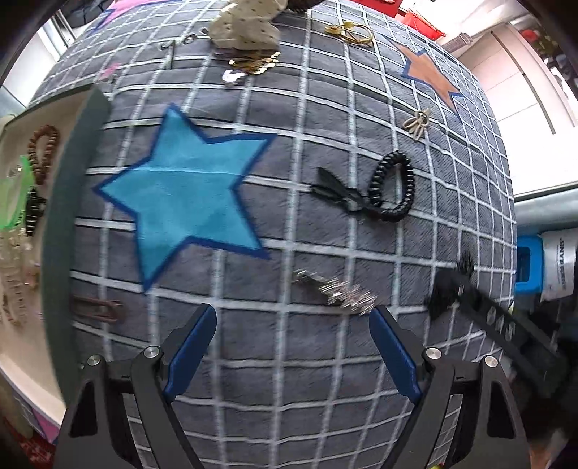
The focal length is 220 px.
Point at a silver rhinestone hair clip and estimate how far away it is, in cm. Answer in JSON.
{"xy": [356, 298], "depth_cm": 14.7}
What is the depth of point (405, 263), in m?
0.160
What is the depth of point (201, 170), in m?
0.131
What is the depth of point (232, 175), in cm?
13.5
